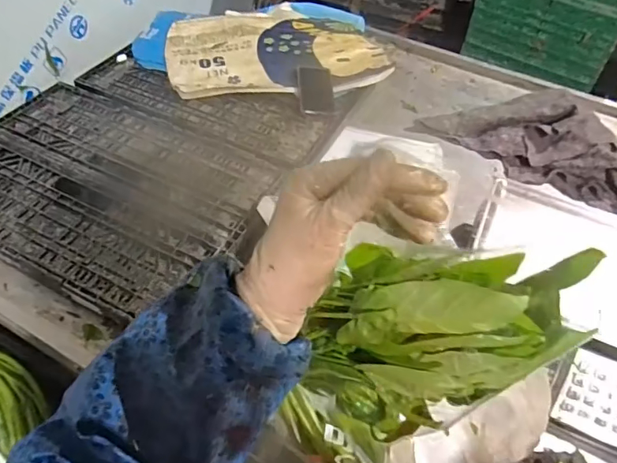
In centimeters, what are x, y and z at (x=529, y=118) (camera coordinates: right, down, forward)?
(49.1, -25.1, 104.3)

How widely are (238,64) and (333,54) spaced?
0.246 meters

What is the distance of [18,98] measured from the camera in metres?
1.023

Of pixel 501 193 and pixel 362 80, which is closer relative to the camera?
pixel 501 193

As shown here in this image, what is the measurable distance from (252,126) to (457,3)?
148.2 centimetres

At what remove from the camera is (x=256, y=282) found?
0.281 m

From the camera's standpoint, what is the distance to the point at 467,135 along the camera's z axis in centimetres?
105.8

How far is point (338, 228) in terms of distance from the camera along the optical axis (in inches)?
10.28

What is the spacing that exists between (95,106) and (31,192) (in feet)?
0.904

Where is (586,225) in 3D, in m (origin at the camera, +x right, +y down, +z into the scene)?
(0.476, -0.011, 0.812)

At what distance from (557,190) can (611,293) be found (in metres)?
0.306

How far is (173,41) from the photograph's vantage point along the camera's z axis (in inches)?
47.17

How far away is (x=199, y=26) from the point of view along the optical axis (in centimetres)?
125.7

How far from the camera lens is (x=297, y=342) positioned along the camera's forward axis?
12.06 inches

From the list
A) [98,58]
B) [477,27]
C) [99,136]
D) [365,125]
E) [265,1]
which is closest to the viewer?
[99,136]

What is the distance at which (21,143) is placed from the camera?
0.919 meters

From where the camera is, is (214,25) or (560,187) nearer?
(560,187)

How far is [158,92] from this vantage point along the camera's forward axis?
1.060 m

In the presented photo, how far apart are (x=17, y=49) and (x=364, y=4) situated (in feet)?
4.117

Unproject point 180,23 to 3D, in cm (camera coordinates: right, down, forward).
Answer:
(-35.4, -57.4, 126.1)

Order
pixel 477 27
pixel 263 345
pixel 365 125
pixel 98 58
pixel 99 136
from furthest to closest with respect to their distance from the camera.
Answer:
pixel 477 27 > pixel 98 58 > pixel 365 125 > pixel 99 136 > pixel 263 345

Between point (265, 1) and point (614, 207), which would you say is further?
point (265, 1)

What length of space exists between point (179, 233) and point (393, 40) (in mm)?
916
